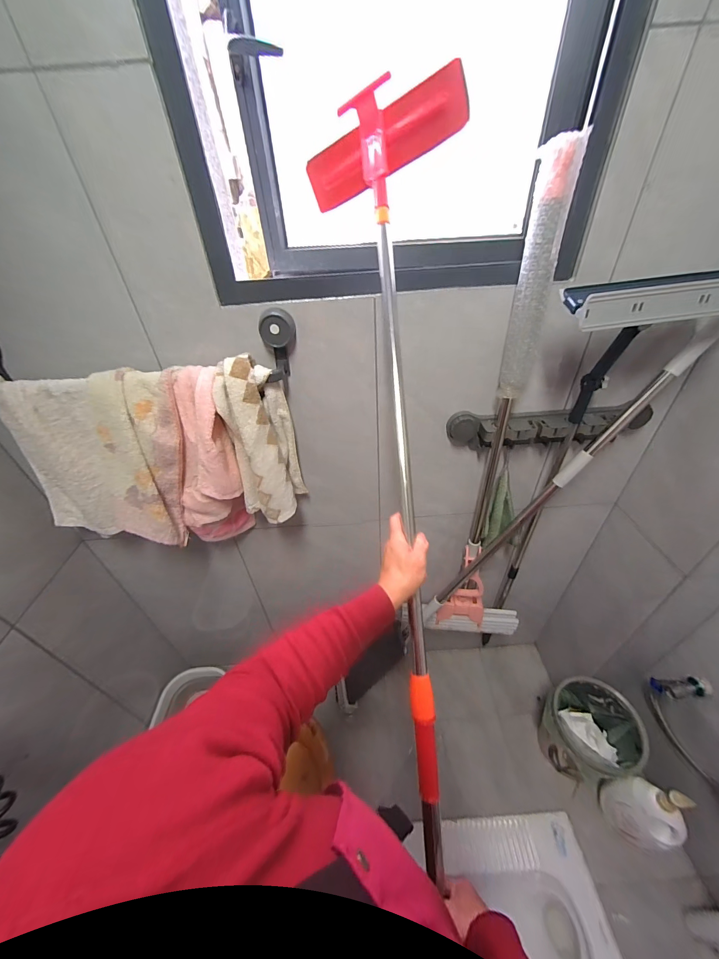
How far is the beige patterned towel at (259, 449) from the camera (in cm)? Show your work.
Endpoints: (236, 355), (286, 521)
Physical size ≈ 33.3 cm
Apparent size = √((286 - 236)² + (521 - 355)²) = 173 px
Focal length ≈ 330 px
Distance from the camera = focal length · physical size / apparent size = 330 · 33.3 / 173 = 63.5 cm
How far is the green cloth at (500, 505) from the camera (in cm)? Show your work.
Endpoints: (506, 465), (487, 545)
Physical size ≈ 19.8 cm
Apparent size = √((506 - 487)² + (545 - 465)²) = 82 px
Distance from the camera = focal length · physical size / apparent size = 330 · 19.8 / 82 = 79.7 cm
